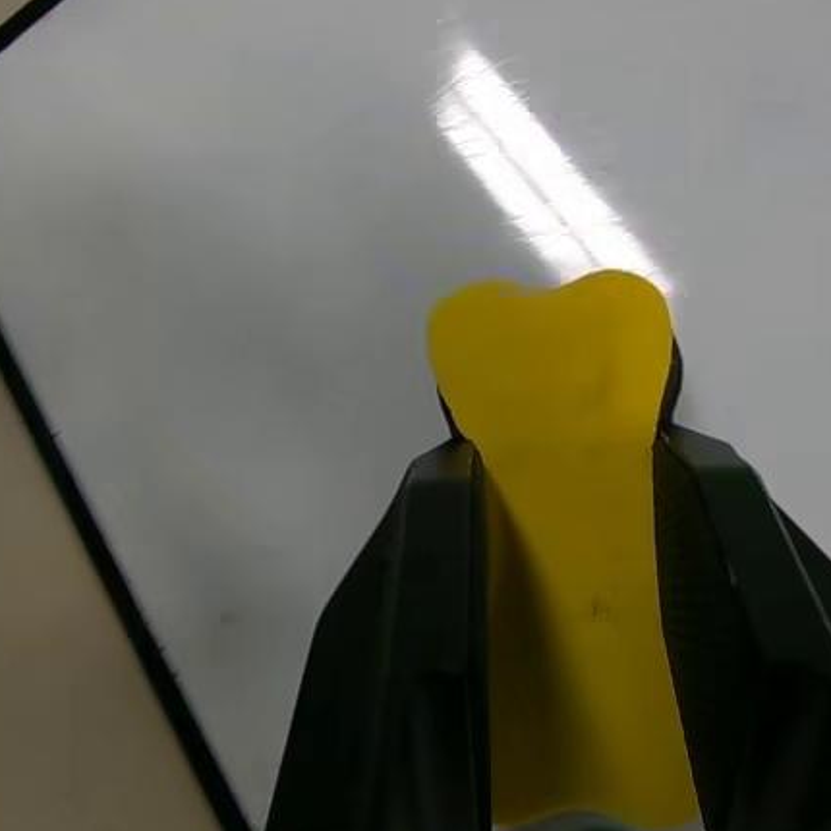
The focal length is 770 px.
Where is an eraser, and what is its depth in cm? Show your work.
Location: (557, 410)
Endpoints: (547, 289), (591, 811)
Apparent size = √((591 - 547)² + (811 - 289)²) = 524 px
Actual size ≈ 6.3 cm
Depth = focal length × actual size / apparent size = 770 × 6.3 / 524 = 9.3 cm
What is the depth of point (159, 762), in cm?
11.4
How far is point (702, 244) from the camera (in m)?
0.11
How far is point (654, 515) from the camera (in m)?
0.09
